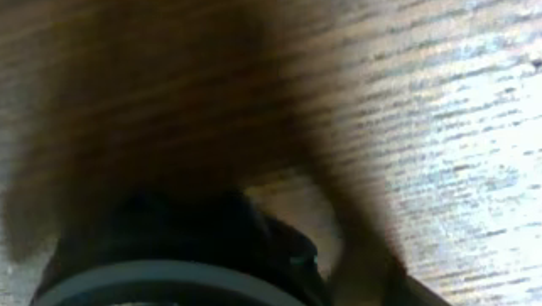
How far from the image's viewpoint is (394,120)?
87mm

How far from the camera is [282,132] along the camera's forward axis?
87 mm

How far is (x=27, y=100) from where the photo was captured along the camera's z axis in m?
0.081

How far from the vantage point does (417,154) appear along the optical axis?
90 millimetres

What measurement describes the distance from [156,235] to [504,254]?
0.060 m

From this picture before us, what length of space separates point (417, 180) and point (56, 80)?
59mm

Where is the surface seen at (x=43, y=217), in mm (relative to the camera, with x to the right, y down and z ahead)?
(-40, 12, 92)

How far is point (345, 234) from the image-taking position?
0.319 feet

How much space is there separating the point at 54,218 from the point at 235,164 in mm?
34

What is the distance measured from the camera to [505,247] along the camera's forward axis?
3.94 inches

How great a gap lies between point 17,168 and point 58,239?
16 mm

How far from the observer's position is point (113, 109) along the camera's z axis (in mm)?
83

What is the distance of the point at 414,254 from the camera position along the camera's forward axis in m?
0.100

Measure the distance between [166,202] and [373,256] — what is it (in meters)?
0.037

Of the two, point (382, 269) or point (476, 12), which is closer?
point (476, 12)

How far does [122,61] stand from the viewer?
0.079m

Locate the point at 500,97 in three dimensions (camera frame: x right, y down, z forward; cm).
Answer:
(3.2, -0.8, 8.6)

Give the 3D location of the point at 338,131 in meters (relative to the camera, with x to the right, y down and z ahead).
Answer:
(0.010, -0.004, 0.087)

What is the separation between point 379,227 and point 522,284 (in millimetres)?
27
